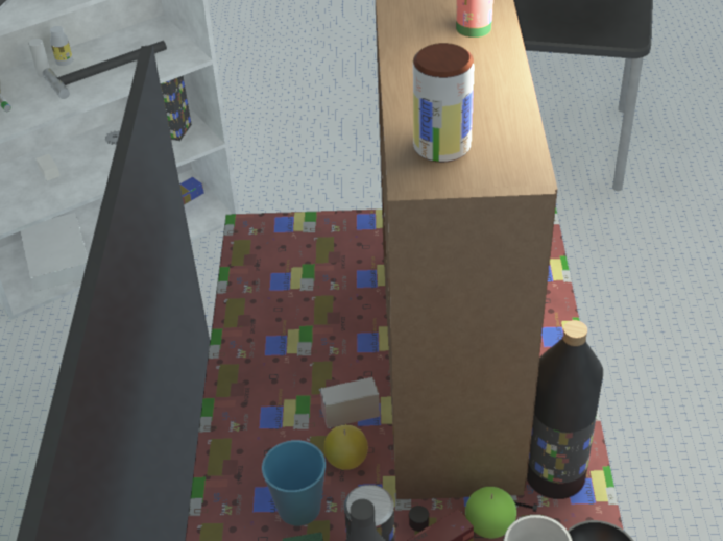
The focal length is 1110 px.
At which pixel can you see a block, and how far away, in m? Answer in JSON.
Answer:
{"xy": [350, 402], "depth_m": 1.683}

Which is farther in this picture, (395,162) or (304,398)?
(304,398)

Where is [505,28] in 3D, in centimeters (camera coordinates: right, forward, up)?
(19.1, 147.1, 32.1)

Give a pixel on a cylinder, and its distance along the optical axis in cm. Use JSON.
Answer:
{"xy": [418, 518], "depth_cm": 156.0}

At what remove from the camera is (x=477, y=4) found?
1424mm

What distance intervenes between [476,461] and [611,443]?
1.009 meters

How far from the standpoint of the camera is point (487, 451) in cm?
153.7

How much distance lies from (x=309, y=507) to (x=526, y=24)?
1.731m

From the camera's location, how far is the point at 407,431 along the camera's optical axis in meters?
1.501

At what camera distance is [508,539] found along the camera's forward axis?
1437mm

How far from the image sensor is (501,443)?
60.02 inches

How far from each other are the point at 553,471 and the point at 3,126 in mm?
1594

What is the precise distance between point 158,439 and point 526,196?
2.758 feet

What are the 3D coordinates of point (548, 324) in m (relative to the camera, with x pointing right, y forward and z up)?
(0.312, 1.853, -0.091)

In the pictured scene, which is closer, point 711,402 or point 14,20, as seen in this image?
point 14,20

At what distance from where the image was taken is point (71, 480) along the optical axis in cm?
129.5

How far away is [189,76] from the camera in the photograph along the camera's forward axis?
2.911m

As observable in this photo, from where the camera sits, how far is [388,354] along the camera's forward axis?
1818 mm

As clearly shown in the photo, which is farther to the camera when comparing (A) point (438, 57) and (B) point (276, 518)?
(B) point (276, 518)
